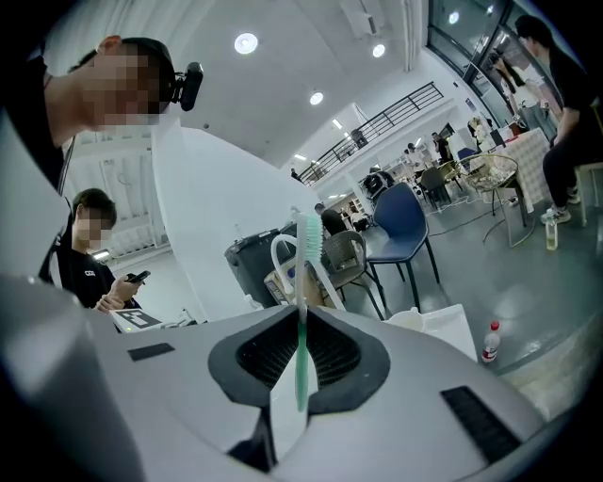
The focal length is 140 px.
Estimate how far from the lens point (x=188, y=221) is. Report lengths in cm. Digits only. 72.0
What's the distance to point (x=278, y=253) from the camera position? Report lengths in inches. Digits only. 53.5
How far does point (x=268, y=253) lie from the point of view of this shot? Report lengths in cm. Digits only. 127.1
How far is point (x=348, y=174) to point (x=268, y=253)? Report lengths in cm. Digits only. 545.6
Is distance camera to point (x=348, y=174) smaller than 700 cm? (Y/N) Y
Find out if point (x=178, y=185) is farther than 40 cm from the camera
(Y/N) Y
